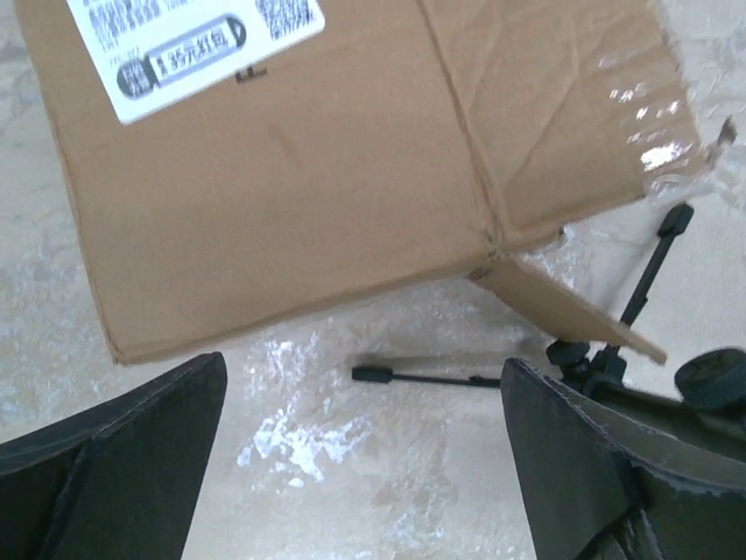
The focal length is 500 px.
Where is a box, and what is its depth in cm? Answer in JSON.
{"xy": [368, 154], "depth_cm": 16.2}
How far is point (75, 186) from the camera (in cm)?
16.3
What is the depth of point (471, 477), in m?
0.28
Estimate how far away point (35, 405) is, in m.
0.28
